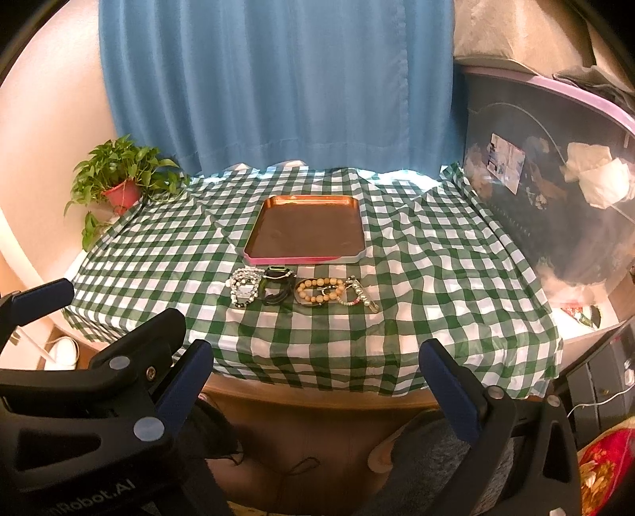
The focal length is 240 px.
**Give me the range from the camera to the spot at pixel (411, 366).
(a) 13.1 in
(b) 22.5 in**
a

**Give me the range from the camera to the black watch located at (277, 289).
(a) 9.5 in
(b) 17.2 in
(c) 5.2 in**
b

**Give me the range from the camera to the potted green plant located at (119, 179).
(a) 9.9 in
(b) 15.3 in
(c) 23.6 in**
c

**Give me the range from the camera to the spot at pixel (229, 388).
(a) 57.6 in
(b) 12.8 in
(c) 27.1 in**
c

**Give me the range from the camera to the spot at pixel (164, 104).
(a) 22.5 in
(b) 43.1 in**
a

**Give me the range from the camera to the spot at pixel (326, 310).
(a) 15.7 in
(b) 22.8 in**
a

